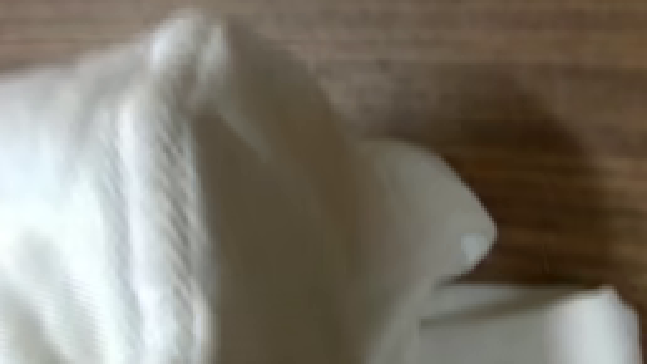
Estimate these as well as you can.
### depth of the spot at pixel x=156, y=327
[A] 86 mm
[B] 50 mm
[A]

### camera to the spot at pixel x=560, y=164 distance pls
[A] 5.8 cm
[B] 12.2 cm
[B]

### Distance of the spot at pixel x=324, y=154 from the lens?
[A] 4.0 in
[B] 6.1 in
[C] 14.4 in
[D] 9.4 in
[A]

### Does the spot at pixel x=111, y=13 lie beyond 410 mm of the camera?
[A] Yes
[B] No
[B]

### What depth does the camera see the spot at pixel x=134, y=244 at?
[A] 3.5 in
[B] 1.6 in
[A]

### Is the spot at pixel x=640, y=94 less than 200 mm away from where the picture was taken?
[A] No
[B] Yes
[B]

